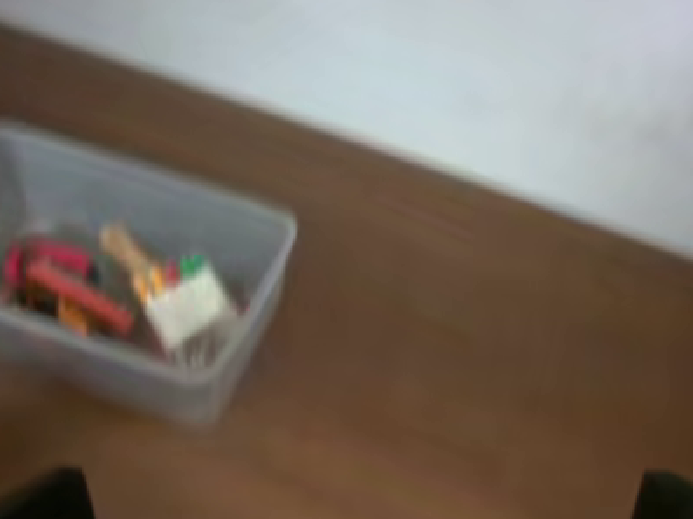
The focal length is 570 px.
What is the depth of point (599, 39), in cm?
58.5
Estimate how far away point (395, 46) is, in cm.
66.5
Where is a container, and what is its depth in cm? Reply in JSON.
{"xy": [18, 179], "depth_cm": 56.4}
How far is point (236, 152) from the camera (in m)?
0.720
